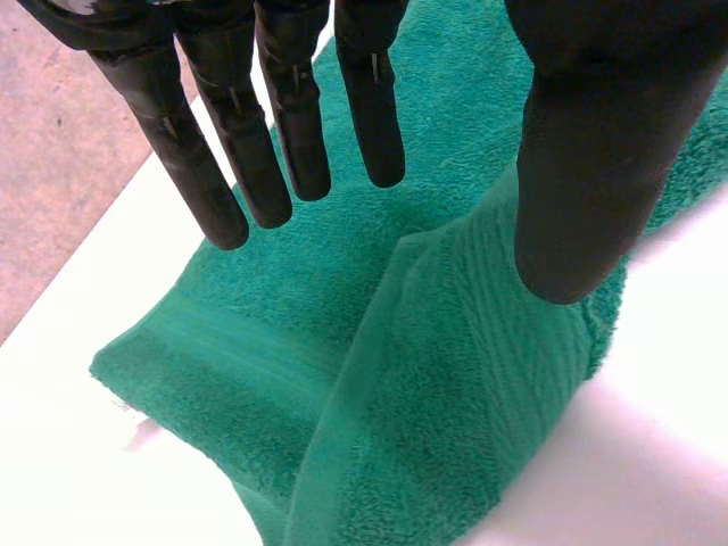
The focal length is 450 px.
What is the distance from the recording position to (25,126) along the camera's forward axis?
0.510 m

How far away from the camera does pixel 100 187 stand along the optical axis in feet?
1.885

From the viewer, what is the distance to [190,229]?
46.6 cm

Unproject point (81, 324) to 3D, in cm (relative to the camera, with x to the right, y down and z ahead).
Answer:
(-29.8, 5.0, 46.6)

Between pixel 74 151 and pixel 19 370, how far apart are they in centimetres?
26.4

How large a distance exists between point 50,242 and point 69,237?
22 mm

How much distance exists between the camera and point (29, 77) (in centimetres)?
50.0

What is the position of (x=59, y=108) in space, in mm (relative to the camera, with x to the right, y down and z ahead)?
(-362, -200, 525)

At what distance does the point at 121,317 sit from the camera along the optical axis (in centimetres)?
43.6

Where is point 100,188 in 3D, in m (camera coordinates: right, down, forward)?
(-0.343, -0.115, 0.575)

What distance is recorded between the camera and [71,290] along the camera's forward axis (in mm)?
523

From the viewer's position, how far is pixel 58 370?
434 millimetres

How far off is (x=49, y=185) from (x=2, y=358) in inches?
8.36

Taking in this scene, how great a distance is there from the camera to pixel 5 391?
47.3cm

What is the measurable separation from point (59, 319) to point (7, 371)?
8.2 centimetres

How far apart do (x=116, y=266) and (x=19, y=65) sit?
24.7 centimetres

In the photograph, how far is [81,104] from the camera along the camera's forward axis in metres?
0.537

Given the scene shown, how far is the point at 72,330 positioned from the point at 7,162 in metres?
0.219
